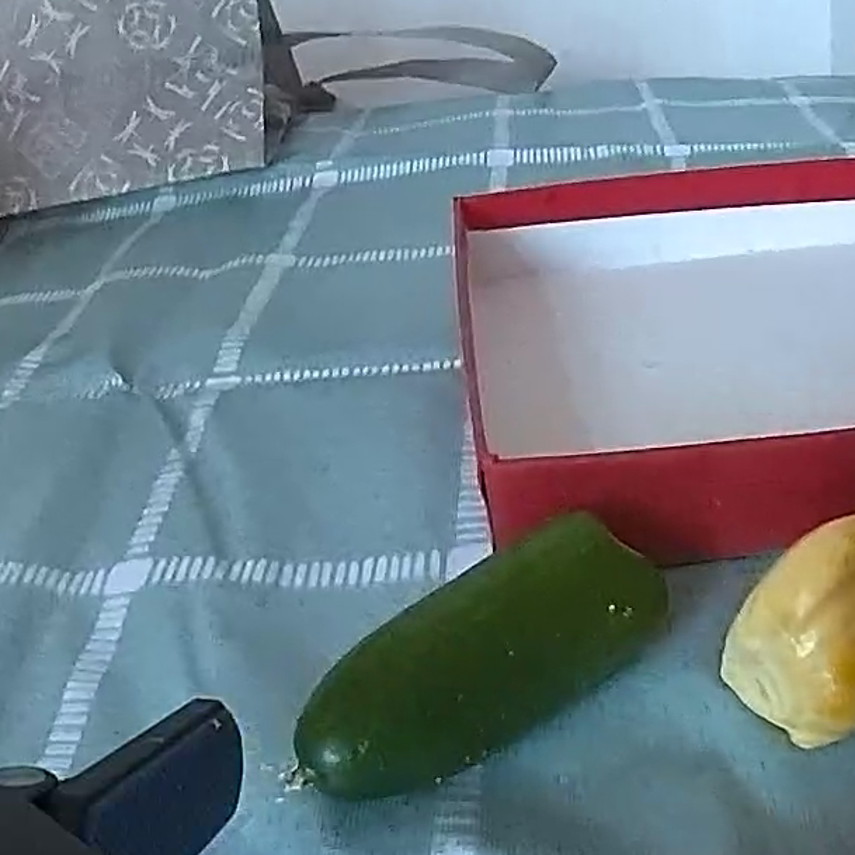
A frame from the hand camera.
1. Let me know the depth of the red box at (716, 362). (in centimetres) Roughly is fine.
33 cm.
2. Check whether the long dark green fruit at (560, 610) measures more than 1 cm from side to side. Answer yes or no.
Yes.
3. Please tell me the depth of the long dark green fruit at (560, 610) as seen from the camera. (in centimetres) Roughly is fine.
20 cm.
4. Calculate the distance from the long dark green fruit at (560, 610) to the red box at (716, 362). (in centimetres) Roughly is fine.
15 cm.
